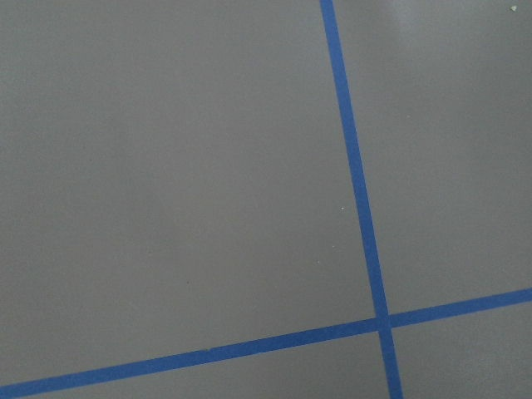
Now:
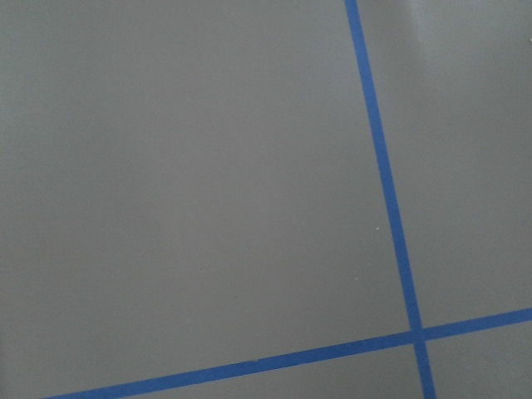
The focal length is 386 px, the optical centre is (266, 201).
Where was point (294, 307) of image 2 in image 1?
[251, 292]
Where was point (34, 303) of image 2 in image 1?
out of view
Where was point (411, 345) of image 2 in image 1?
[376, 332]
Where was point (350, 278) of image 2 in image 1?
[311, 261]
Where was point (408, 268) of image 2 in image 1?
[375, 250]
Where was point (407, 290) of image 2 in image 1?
[373, 274]
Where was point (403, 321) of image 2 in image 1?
[368, 307]
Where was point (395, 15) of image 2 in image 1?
out of view
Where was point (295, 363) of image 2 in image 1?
[251, 352]
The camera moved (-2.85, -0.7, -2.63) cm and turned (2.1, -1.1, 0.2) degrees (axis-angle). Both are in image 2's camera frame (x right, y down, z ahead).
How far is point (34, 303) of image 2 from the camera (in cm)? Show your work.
Match in image 1: out of view, so can't triangulate
Estimated depth ≈ 29.7 cm
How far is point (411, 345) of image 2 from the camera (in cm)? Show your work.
Match in image 1: (376, 332)
Lens distortion: small
Without the rotation = (376, 332) rotated by (-2.1, 1.1, -0.2) degrees = (386, 348)
Disparity in x = 386 − 411 = -25 px
Pixels from centre = 386 − 266 = 120 px
Depth = (focal length × move right − pixels from centre × move ahead) / disparity = (386 × (-2.85) − 120 × (-2.63)) / (-25) = (-1100.1 − (-315.6)) / (-25) = -784.5 / (-25) = 31.4 cm
